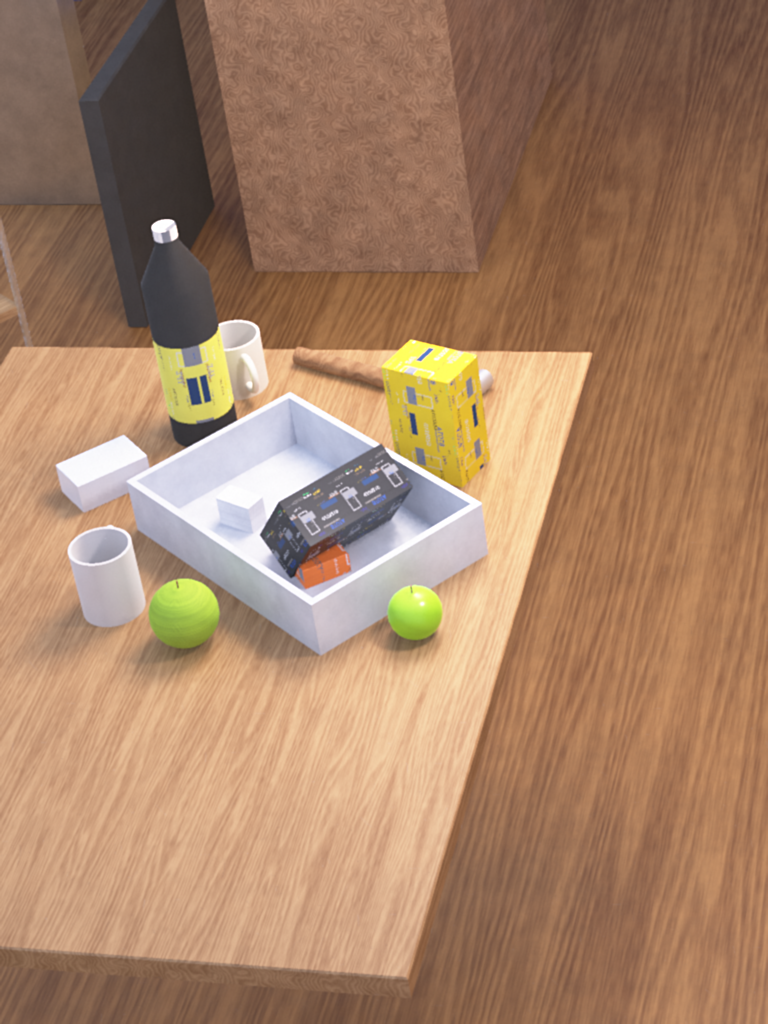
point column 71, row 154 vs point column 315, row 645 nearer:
point column 315, row 645
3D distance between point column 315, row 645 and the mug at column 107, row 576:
0.3 m
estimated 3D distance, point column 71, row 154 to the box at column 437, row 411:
2.6 m
